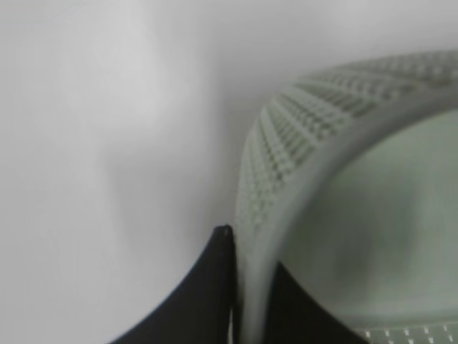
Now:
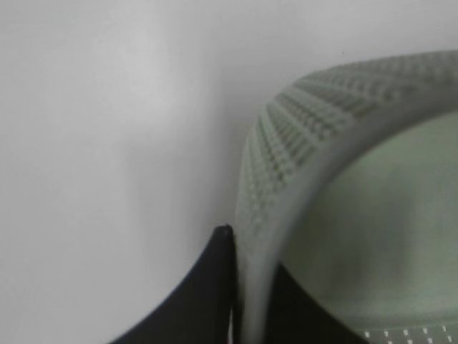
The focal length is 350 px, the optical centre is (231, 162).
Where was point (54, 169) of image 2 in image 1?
[19, 188]
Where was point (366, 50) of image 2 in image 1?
[394, 48]
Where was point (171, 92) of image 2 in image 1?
[156, 97]
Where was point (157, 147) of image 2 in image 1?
[141, 163]
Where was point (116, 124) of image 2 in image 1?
[91, 136]
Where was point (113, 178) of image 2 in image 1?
[89, 198]
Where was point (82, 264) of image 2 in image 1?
[58, 293]
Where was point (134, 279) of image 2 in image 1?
[118, 309]
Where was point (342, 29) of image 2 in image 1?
[365, 22]
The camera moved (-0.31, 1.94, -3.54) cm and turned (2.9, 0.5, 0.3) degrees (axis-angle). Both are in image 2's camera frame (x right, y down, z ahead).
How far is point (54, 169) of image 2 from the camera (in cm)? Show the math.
Match in image 1: (19, 188)
Lens distortion: small
Corrected for the turn = (19, 188) rotated by (-2.9, -0.5, -0.3) degrees = (14, 207)
Disparity in x = 14 - 54 = -40 px
Pixels from centre = 14 - 231 = -217 px
Depth = (focal length * move right - pixels from centre * move ahead) / disparity = (350 * (-0.31) - (-217) * (-3.54)) / (-40) = (-108.5 - 768.18) / (-40) = -876.68 / (-40) = 21.9 cm
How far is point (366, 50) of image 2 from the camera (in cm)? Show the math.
Match in image 1: (394, 48)
Lens distortion: small
Corrected for the turn = (394, 48) rotated by (-2.9, -0.5, -0.3) degrees = (387, 67)
Disparity in x = 387 - 366 = 21 px
Pixels from centre = 387 - 231 = 156 px
Depth = (focal length * move right - pixels from centre * move ahead) / disparity = (350 * (-0.31) - 156 * (-3.54)) / 21 = (-108.5 - (-552.24)) / 21 = 443.74 / 21 = 21.1 cm
